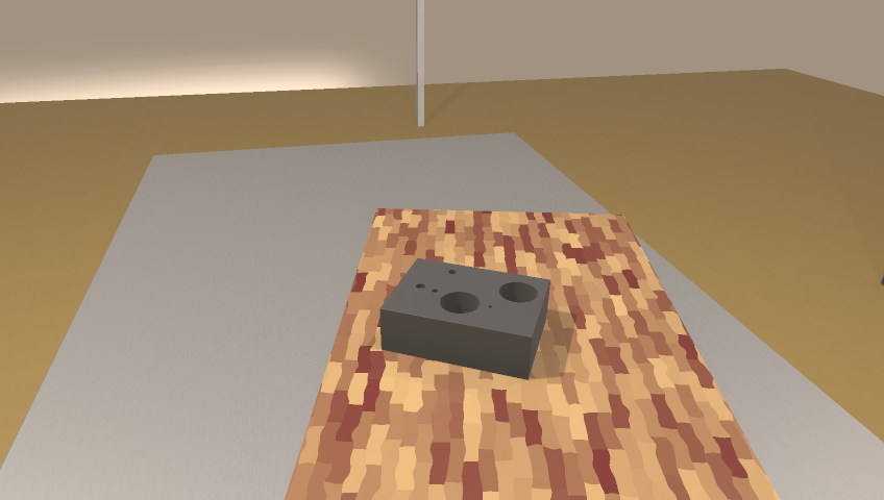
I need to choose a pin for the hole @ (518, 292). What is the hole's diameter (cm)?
4 cm.
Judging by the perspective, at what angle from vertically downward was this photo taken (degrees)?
62°.
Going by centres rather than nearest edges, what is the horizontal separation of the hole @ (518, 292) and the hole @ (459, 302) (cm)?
7 cm.
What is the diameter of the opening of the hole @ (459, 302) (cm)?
4 cm.
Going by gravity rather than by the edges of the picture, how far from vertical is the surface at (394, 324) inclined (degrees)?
0°.
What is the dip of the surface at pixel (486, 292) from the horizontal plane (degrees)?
0°.
